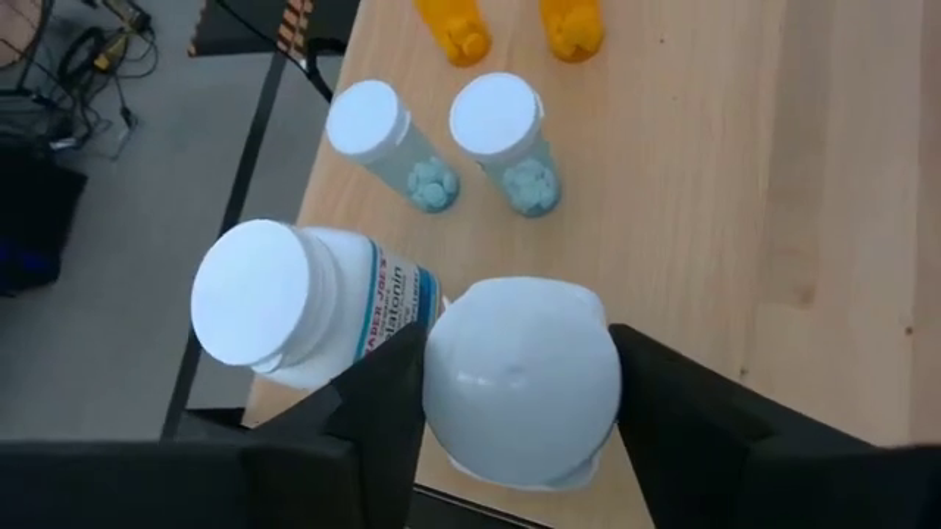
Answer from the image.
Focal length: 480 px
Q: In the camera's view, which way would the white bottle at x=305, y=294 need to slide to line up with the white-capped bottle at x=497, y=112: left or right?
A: right
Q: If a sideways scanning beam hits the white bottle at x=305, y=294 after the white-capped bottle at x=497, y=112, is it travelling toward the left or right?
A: left
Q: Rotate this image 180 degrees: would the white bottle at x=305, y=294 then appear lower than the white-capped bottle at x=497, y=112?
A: no
